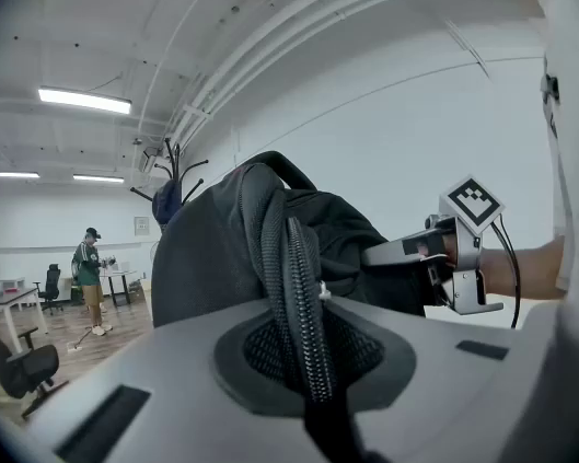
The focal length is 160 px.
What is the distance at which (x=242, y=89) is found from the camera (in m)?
1.730

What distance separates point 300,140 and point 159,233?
452.9cm

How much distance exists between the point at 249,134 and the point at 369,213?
1.540m

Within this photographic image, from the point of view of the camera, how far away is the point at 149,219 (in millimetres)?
3668

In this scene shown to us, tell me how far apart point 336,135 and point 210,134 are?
210.5 cm

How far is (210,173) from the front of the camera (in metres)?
2.179

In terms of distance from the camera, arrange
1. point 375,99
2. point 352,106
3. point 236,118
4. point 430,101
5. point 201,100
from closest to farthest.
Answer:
point 430,101 → point 375,99 → point 352,106 → point 201,100 → point 236,118

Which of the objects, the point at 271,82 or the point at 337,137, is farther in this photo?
the point at 271,82

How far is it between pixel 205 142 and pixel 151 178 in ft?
7.352

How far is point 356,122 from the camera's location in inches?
37.78

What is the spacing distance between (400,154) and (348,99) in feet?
1.979

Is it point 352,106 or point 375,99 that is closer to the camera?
point 375,99

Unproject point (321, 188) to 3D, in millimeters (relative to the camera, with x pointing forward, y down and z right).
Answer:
(1180, -317, 235)

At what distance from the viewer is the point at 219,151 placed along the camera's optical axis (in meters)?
2.031

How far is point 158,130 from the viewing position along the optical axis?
2.128m

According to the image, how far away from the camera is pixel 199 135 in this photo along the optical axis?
242.6 centimetres

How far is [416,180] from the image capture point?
0.780 metres

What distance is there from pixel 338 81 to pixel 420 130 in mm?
787

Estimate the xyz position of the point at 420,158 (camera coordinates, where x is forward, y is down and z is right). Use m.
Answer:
(0.745, -0.423, 0.775)

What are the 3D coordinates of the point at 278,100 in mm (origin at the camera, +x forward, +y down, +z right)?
(1372, -1320, -134)

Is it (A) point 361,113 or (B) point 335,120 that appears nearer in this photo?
(A) point 361,113

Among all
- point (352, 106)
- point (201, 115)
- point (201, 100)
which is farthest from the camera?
point (201, 115)

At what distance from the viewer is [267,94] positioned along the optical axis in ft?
4.786
